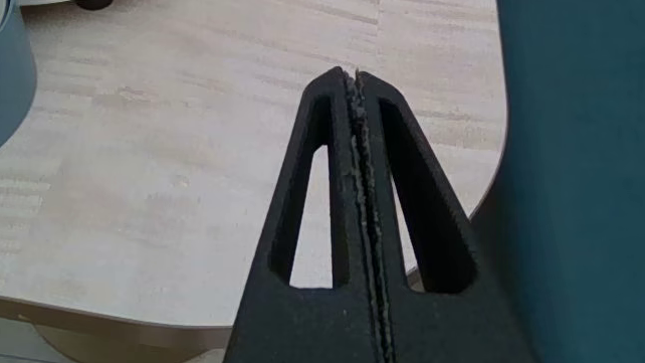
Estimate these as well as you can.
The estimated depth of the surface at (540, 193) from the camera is 66 cm.
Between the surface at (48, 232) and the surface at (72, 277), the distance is 2 cm.
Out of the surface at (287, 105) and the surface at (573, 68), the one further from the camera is the surface at (573, 68).
